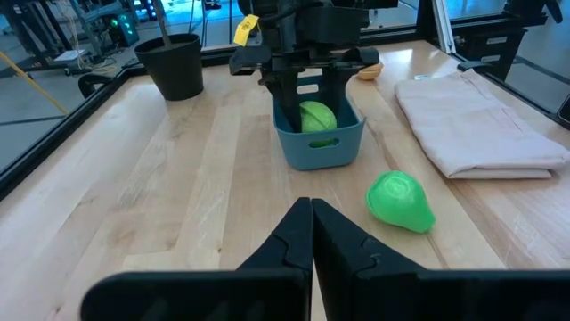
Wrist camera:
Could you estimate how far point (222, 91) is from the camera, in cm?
57.7 cm from the camera.
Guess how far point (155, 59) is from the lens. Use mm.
Depth: 499 mm.
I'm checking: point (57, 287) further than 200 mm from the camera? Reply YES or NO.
YES
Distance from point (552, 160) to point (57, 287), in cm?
I'd say 49.1 cm.
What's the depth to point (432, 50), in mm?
Maybe 636 mm.
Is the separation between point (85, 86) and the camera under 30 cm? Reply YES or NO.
NO
